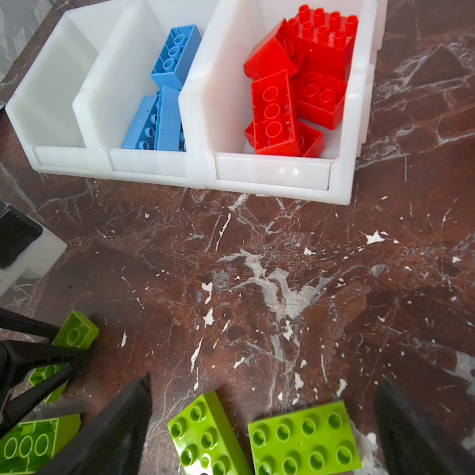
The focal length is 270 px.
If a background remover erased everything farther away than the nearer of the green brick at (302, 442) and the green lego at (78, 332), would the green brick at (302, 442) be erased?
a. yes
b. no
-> b.
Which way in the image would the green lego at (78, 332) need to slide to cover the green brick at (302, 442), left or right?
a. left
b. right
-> b.
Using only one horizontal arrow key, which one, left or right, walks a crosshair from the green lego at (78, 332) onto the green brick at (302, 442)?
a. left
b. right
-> b.
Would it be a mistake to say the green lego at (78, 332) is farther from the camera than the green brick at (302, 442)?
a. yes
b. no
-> b.
